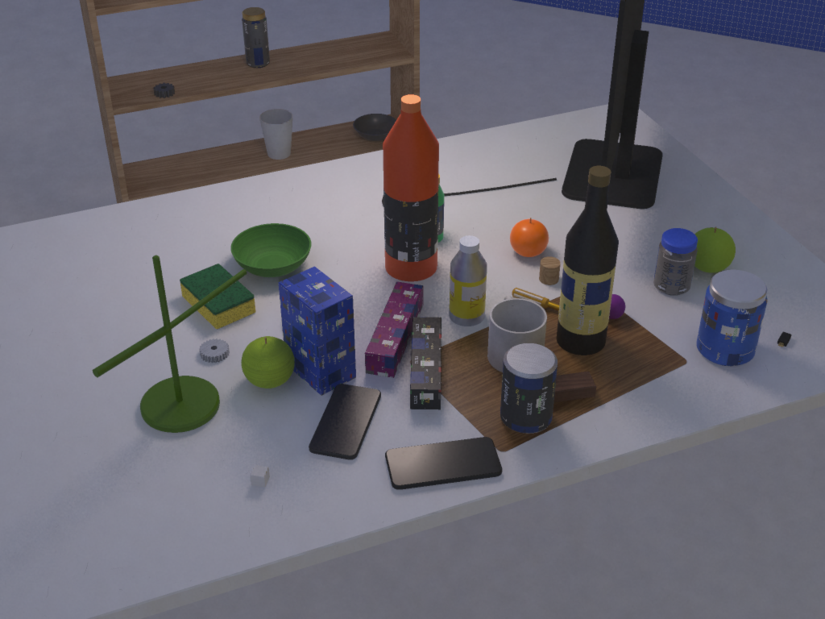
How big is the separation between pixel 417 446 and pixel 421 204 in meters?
0.424

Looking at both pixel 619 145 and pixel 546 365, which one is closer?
pixel 546 365

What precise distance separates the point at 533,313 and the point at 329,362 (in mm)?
321

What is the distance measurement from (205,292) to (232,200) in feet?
1.088

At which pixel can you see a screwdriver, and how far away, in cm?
(534, 297), 184.3 cm

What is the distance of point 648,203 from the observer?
81.80 inches

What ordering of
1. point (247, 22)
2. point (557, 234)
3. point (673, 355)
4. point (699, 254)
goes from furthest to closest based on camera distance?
point (247, 22) > point (557, 234) > point (699, 254) > point (673, 355)

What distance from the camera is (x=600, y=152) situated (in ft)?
7.291

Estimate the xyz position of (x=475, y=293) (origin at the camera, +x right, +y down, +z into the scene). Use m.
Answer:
(0.097, -0.024, 1.775)

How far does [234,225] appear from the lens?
204.0 centimetres

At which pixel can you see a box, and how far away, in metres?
[318,329], 1.608 metres

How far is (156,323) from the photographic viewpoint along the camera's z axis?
71.56 inches

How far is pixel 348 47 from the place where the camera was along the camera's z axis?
3.013 m

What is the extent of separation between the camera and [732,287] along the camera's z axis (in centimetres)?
168.5

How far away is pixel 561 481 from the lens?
61.66 inches

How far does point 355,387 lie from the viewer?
1685 millimetres

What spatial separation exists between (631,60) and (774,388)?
25.52 inches

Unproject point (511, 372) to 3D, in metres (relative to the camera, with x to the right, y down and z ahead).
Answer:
(0.135, 0.086, 1.560)

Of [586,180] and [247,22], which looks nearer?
[586,180]
